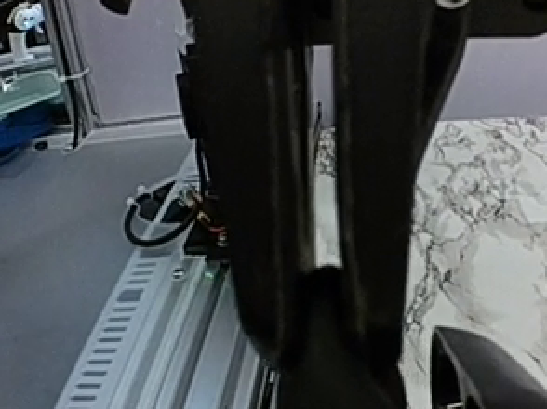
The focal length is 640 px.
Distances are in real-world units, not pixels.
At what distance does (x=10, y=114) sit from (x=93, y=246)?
368 millimetres

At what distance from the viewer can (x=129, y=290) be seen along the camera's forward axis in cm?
47.5

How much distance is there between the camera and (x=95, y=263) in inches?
20.47

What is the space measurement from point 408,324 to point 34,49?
1039mm

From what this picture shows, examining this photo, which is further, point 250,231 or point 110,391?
point 110,391

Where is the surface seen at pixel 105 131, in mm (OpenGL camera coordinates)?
(-210, 91, -780)

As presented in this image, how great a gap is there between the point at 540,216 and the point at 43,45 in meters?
1.02

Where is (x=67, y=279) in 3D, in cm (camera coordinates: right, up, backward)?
(-16.8, -5.9, -50.4)

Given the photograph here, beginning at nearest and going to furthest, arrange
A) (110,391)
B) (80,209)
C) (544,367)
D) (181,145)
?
(544,367)
(110,391)
(80,209)
(181,145)

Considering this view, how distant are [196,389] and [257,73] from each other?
0.34 m

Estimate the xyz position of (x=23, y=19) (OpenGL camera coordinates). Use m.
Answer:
(-0.477, 0.346, -1.121)

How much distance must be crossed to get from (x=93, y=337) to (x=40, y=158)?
0.38 m

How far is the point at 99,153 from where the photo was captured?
2.400 ft

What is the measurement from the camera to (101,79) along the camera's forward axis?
770mm

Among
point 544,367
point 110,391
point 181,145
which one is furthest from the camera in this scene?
point 181,145

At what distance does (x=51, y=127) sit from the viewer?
81.3 cm

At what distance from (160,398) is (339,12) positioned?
345 millimetres

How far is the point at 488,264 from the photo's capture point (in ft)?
1.42

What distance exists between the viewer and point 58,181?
679 mm

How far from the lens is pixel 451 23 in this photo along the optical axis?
0.10 meters

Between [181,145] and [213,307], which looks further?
[181,145]

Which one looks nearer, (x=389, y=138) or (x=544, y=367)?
(x=389, y=138)

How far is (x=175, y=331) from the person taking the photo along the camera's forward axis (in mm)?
425
